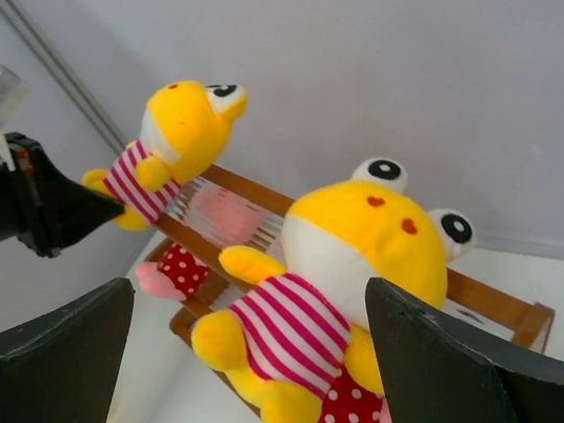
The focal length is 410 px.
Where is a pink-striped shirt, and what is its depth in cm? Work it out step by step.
Location: (297, 336)
Edge pixels: (248, 293), (334, 379)
Apparent span = √((334 − 248)² + (379 − 293)²) = 122 px
Real span ≈ 7.8 cm
Depth = focal length × real span / apparent span = 410 × 7.8 / 122 = 26.2 cm
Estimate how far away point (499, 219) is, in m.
0.595
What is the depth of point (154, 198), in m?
0.432
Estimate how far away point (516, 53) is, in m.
0.409
